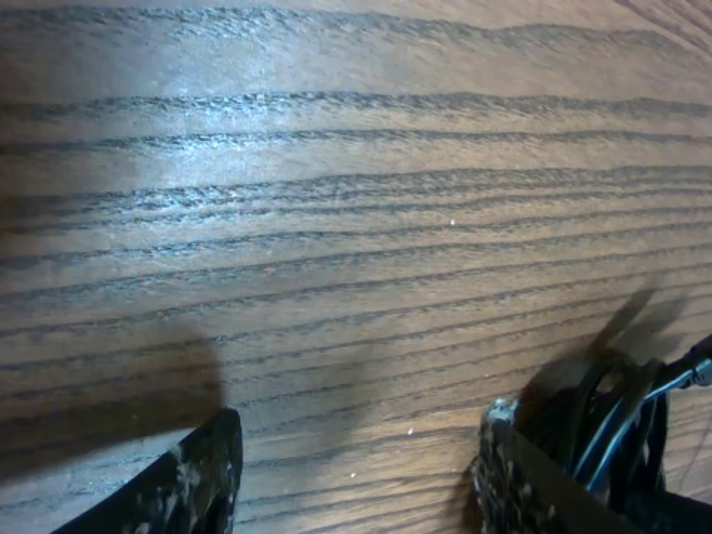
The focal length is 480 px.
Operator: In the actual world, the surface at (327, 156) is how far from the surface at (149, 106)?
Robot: Approx. 3.5 centimeters.
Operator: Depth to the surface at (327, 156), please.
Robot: Approx. 10.1 centimeters.
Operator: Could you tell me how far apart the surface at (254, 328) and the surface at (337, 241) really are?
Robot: Approx. 2.6 centimeters.
